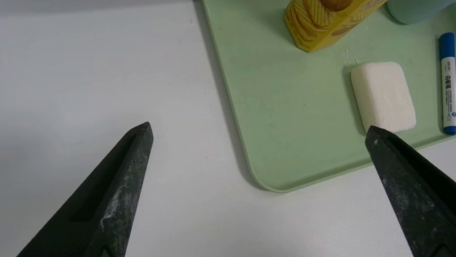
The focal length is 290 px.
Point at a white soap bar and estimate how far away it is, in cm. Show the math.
Location: (378, 77)
Opposite edges: (357, 104), (408, 90)
Apparent size = sqrt((408 - 357)^2 + (104 - 90)^2) = 53 px
Real size: about 6.4 cm
Depth = focal length * real size / apparent size = 290 * 6.4 / 53 = 35.0 cm
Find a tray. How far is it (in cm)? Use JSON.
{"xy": [288, 84], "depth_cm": 32.4}
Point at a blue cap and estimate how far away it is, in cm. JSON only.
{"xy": [447, 37], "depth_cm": 39.5}
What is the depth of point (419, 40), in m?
0.396
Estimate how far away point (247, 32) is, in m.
0.321
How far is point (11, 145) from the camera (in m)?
0.239
